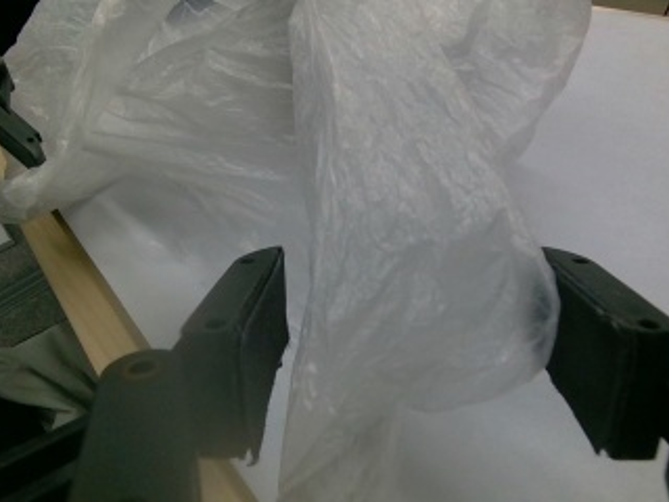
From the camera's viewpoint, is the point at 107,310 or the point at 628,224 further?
the point at 107,310

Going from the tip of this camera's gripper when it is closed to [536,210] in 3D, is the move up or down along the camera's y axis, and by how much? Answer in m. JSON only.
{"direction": "up", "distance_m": 0.031}

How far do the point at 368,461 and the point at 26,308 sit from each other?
1.342 metres

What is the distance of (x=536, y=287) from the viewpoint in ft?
0.281

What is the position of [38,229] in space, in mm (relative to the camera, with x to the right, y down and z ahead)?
(-205, -15, 329)

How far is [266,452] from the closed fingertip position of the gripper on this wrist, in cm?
9.9

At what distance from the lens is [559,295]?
0.275ft

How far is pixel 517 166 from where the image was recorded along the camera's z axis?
27.6cm

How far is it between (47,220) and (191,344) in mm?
320

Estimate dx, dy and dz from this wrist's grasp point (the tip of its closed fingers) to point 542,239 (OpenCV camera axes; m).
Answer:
(0.092, -0.014, 0.118)

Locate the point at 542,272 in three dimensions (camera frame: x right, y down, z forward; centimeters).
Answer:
(4.1, 0.4, 8.5)

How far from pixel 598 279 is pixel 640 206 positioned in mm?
196

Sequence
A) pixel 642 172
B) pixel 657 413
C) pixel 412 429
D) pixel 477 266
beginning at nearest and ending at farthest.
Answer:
pixel 657 413 → pixel 477 266 → pixel 412 429 → pixel 642 172

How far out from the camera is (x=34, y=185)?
25.4 centimetres

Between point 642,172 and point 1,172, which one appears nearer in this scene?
point 642,172

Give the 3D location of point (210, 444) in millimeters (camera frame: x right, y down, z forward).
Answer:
(-19, 30, 72)

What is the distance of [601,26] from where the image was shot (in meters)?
0.406

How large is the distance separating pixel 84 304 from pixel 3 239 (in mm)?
1428

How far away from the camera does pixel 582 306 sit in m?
0.076

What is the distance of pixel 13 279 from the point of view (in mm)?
1315

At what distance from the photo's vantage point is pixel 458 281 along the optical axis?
8.8cm

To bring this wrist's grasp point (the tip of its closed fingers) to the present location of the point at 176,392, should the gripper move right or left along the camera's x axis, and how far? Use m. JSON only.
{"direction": "left", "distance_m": 0.038}

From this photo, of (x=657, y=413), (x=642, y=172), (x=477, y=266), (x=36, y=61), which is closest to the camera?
(x=657, y=413)

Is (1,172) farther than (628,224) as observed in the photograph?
Yes

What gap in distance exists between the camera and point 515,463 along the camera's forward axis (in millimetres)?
153

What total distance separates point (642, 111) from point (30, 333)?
1324mm

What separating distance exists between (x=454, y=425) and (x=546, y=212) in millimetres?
137
